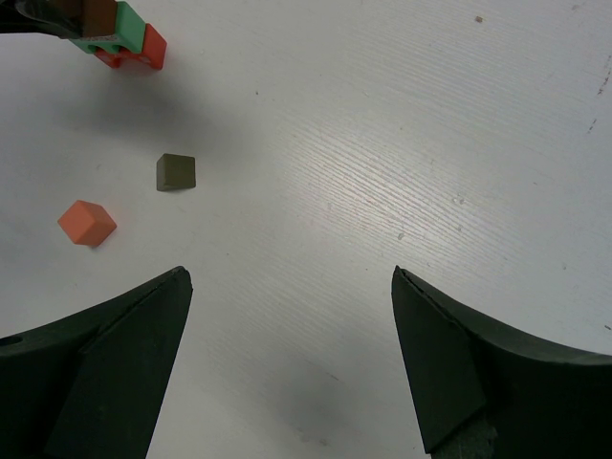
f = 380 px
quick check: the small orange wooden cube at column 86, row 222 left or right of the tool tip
Pretty sure it's left.

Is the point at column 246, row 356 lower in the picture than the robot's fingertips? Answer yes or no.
Yes.

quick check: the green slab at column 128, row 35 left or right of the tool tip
Pretty sure it's left.

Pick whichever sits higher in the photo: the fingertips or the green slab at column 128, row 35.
The green slab at column 128, row 35 is higher in the photo.

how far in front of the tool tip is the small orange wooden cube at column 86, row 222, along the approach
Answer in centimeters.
13.6 centimeters forward.

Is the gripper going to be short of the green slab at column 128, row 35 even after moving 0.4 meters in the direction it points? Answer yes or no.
No

